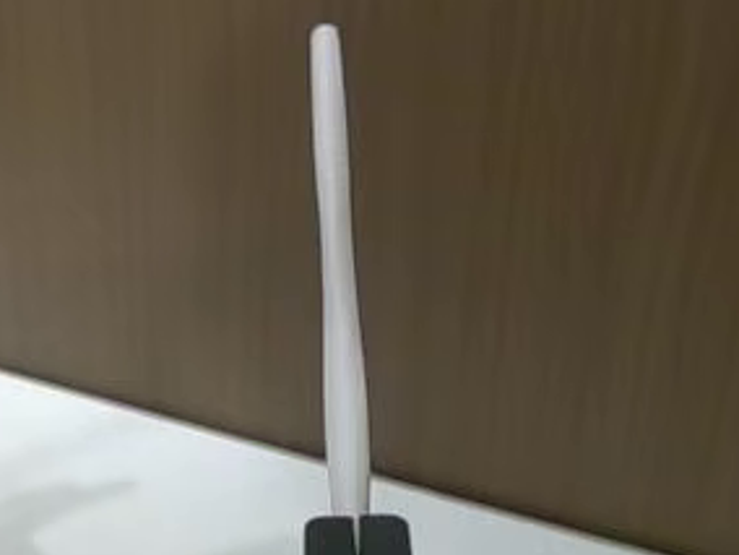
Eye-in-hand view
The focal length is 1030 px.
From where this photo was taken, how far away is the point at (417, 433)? 0.462 meters
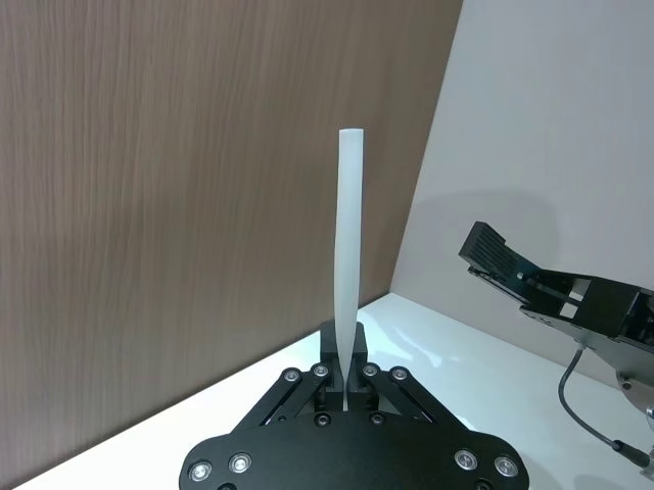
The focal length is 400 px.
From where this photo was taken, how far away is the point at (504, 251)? 0.194 meters
